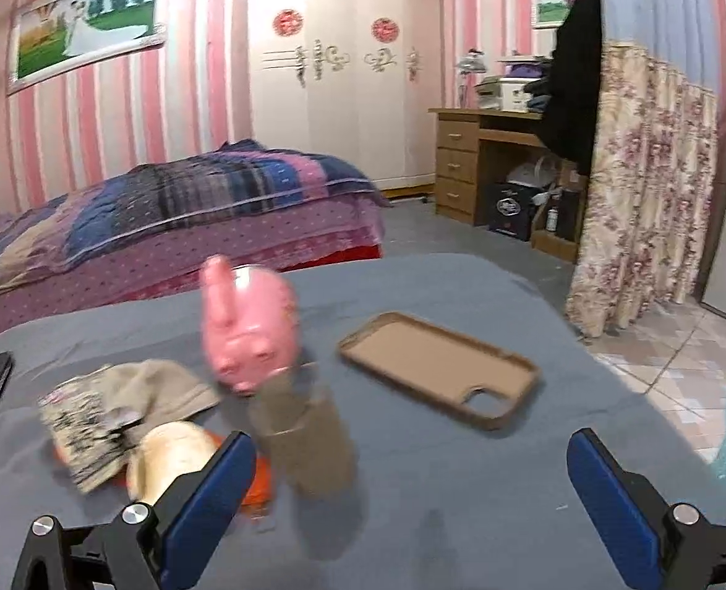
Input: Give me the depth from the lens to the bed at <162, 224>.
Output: Approx. 98.1 cm.
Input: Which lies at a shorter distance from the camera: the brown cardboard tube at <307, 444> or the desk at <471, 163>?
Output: The brown cardboard tube.
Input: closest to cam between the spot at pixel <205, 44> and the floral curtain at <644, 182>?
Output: The floral curtain at <644, 182>.
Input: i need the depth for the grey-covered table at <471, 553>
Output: Approx. 14.9 cm.
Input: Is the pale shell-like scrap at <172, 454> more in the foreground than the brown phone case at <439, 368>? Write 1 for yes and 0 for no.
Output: 1
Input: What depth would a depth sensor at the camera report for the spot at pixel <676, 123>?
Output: Approx. 82.4 cm.
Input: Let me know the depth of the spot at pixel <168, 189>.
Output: Approx. 105.7 cm.
